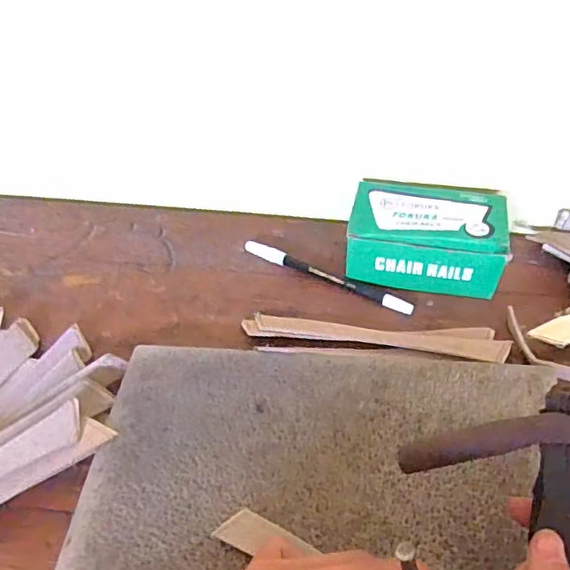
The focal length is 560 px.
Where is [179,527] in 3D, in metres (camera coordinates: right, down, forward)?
(-0.060, 0.140, 0.321)

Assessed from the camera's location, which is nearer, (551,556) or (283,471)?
(551,556)

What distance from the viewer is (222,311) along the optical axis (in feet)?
1.46

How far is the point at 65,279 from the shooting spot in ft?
1.57

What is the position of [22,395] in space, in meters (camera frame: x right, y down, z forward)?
(-0.175, 0.076, 0.398)

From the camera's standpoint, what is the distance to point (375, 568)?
241 millimetres

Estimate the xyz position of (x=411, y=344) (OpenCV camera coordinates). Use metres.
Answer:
(0.093, 0.043, 0.399)

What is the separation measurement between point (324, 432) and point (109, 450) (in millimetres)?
134

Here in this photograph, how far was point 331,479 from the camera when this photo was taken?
1.089 feet

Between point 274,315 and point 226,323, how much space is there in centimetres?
3.7

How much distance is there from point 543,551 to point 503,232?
0.798 ft

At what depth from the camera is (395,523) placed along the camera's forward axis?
310 mm

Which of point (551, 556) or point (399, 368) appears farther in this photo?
point (399, 368)

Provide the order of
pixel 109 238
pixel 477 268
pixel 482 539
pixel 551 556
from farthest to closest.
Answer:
pixel 109 238 > pixel 477 268 > pixel 482 539 > pixel 551 556

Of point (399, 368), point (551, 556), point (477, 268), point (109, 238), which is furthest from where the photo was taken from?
point (109, 238)

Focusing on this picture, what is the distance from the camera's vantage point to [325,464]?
0.34 metres

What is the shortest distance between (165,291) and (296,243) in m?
0.12

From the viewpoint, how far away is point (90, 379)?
0.39 m

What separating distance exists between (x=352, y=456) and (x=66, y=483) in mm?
185

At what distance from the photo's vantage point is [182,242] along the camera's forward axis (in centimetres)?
50.0

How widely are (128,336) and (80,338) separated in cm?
3.3

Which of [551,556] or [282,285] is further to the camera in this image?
[282,285]

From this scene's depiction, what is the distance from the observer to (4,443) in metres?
0.35
